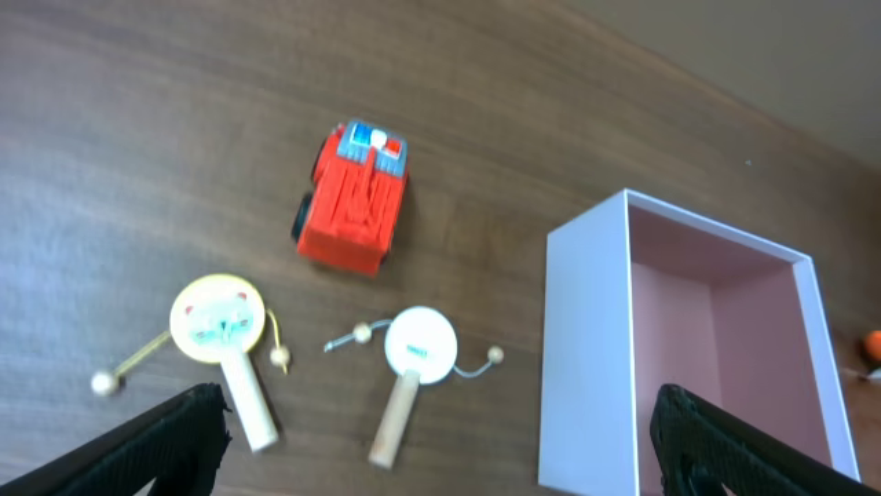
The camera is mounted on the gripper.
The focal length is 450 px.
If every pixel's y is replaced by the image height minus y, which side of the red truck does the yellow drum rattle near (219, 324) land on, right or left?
Left.
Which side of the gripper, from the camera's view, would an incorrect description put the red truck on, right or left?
Right.
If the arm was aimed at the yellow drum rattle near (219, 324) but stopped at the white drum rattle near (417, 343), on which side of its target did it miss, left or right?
Right.
